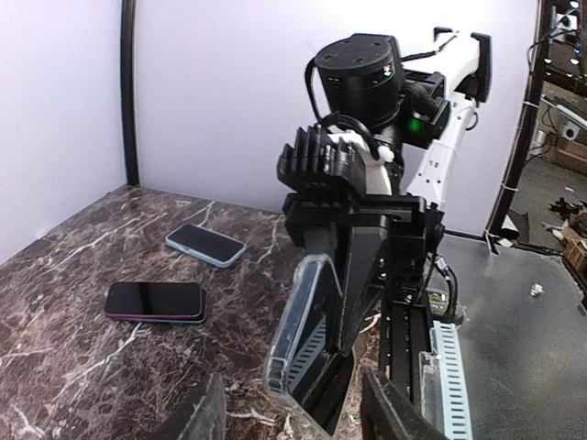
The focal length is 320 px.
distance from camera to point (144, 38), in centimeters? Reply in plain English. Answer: The estimated depth of point (144, 38) from the camera is 69.9 cm.
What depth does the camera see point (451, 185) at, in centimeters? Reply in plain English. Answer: Looking through the camera, point (451, 185) is about 66.9 cm away.
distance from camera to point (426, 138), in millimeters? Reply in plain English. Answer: The depth of point (426, 138) is 264 mm.
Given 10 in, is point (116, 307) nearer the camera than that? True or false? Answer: false
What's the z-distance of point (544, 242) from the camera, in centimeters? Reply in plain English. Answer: Point (544, 242) lies at roughly 242.2 cm from the camera.
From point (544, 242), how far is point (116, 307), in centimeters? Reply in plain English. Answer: The straight-line distance between point (544, 242) and point (116, 307) is 349.0 cm.
